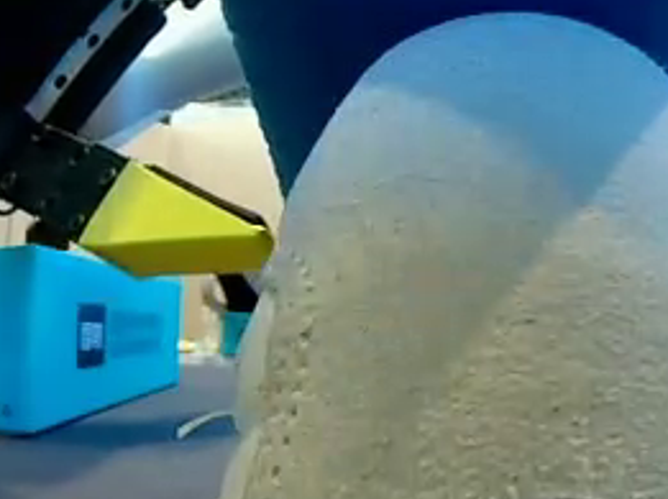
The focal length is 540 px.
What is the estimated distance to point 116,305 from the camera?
51.4 centimetres

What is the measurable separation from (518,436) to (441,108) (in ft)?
0.129

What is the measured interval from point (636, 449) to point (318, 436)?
0.034 metres

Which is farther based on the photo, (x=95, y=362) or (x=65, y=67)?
(x=95, y=362)

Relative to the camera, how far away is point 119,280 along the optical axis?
1.713 feet

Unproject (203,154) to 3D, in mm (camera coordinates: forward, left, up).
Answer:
(2701, 669, 501)

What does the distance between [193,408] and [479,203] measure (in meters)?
0.508

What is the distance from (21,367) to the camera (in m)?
0.353

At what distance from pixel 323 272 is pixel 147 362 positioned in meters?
0.591

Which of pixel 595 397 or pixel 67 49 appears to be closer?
pixel 595 397

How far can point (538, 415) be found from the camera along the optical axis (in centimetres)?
5.0

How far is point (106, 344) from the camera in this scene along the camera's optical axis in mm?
488

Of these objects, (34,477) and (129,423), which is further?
(129,423)

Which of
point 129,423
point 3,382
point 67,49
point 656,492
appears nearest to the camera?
point 656,492

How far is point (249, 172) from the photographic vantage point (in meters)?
2.664

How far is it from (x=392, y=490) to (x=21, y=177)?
0.462ft

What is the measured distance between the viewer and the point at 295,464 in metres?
0.053

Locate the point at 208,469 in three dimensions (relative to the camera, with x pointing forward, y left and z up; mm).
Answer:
(306, 81, -129)

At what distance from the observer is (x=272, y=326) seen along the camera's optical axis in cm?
6.1

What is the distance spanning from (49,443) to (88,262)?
16.9 cm

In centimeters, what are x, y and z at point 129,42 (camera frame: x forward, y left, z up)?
(15.6, 6.6, 6.8)

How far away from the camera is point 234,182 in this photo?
8.727 ft

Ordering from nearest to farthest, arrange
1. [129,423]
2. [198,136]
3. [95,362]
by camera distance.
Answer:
[129,423]
[95,362]
[198,136]
